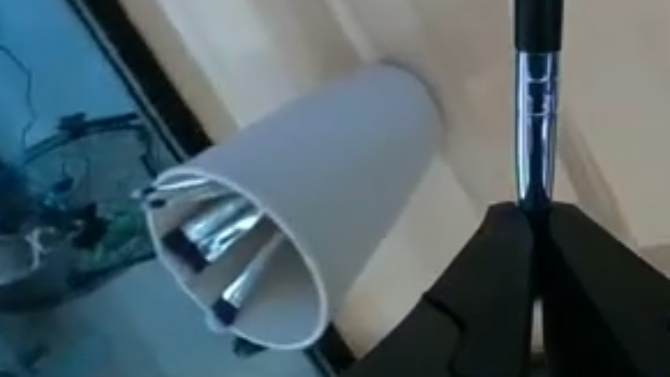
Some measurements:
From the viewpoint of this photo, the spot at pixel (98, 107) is 219.4 centimetres away.
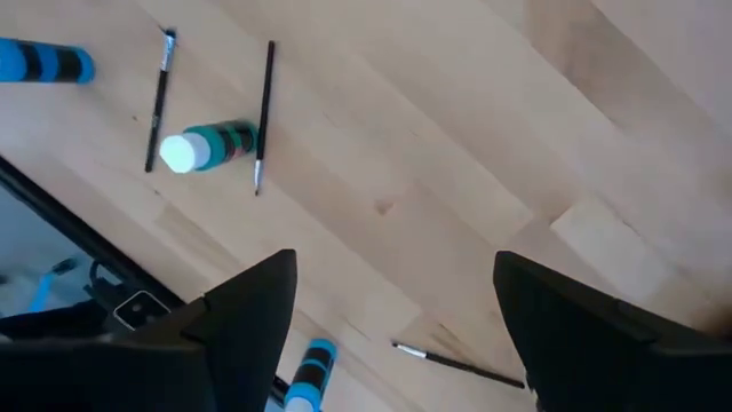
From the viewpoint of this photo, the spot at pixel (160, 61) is 34.1 centimetres away.
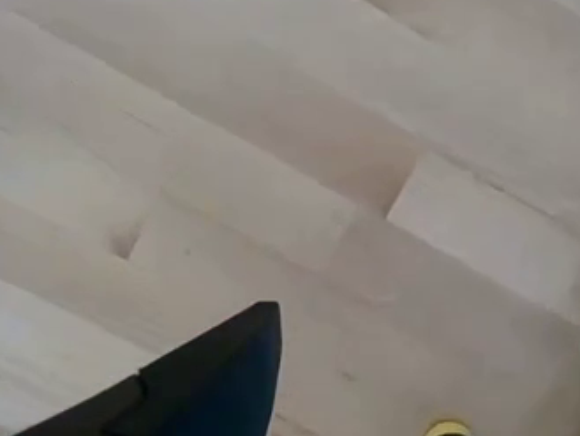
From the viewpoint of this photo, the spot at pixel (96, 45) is 31.5 centimetres away.
